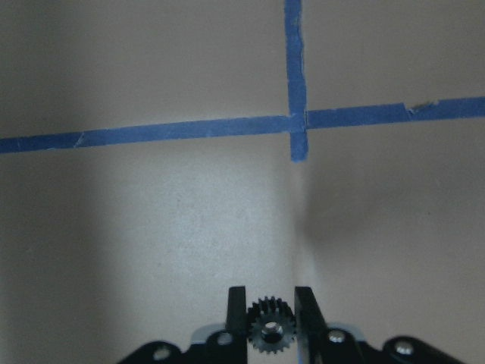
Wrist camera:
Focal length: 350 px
In a straight line, how far is the black gear from the fingertips?
Around 0.010 meters to the black gear.

